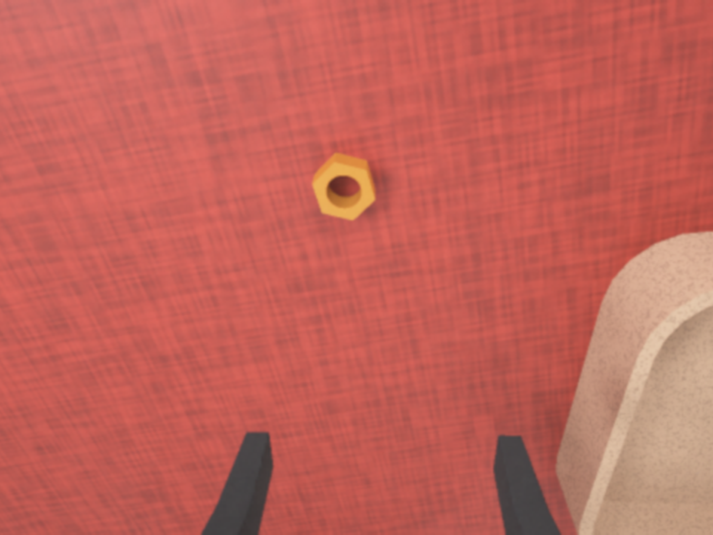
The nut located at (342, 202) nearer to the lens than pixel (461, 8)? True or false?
False

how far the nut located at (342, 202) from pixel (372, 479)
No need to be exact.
About 0.15 metres

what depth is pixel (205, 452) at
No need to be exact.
About 0.28 metres

